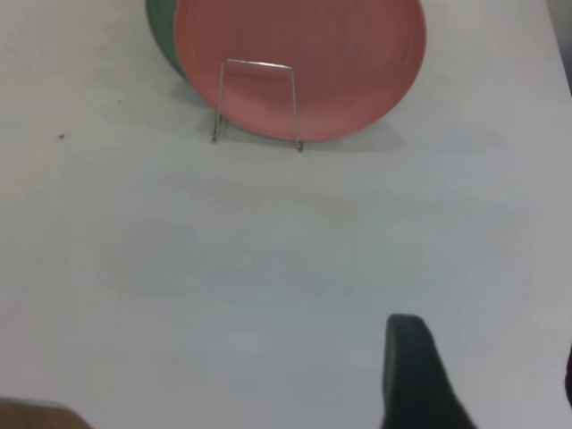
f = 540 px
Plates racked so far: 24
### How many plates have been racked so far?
24 plates

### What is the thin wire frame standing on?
The wire frame is standing on a pale, flat surface.

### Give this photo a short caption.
Plates in a wire stand on a table

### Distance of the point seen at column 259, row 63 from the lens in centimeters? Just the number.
51.5

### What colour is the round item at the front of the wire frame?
Reddish pink

